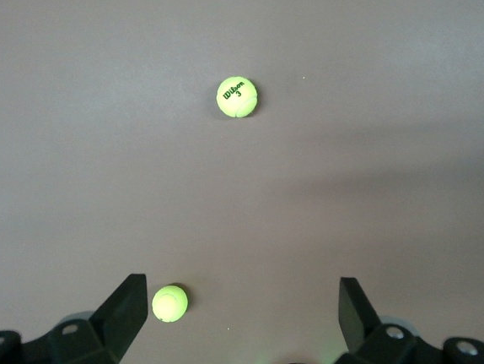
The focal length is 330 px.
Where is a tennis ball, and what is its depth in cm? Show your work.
Pixel: (236, 94)
Edge pixels: (217, 97), (256, 97)
Size in the image = 256 - 217 = 39 px
True size ≈ 6.6 cm
Distance = focal length * true size / size in the image = 330 * 6.6 / 39 = 55.8 cm
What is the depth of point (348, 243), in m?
0.648
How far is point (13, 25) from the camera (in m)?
0.579
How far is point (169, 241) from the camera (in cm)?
65.4
